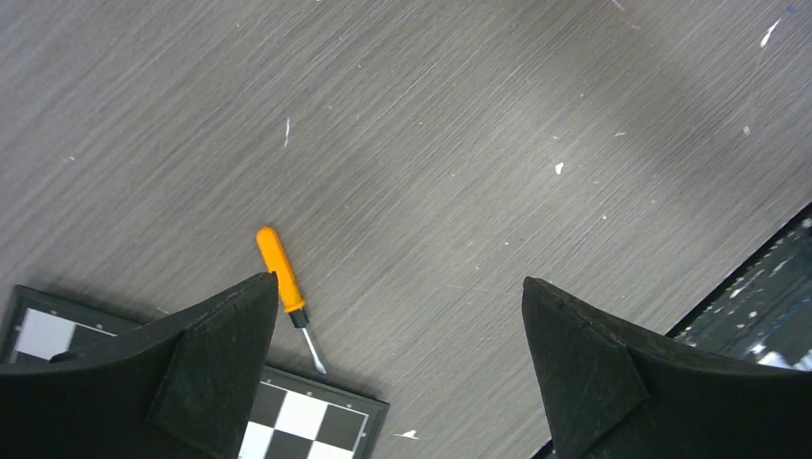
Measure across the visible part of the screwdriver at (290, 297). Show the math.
Actual span ≈ 13.6 cm
Endpoints: (262, 227), (320, 372)
Span in pixels = sqrt((320 - 262)^2 + (372 - 227)^2) = 156 px
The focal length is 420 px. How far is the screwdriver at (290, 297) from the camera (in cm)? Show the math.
Distance = focal length * actual span / span in pixels = 420 * 13.6 / 156 = 36.6 cm
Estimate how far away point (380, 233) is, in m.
0.365
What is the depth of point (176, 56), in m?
0.339
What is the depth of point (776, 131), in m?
0.387
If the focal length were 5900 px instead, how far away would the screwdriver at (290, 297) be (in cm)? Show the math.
Distance = focal length * actual span / span in pixels = 5900 * 13.6 / 156 = 514.4 cm
